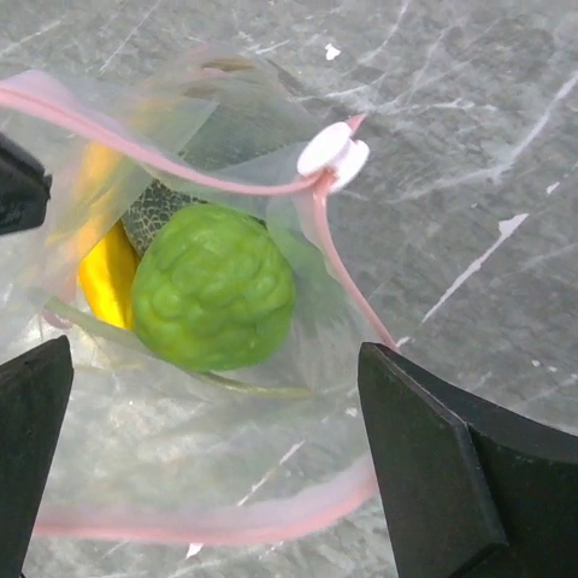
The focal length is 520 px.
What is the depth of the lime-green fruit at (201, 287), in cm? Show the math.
Actual size ≈ 7.4 cm
Endpoints: (137, 271), (293, 310)
Size in the image = √((293 - 137)² + (310 - 271)²) = 161 px
Distance = focal length × actual size / size in the image = 520 × 7.4 / 161 = 23.9 cm
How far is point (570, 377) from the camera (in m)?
0.332
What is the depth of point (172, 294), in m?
0.228
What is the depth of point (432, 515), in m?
0.094
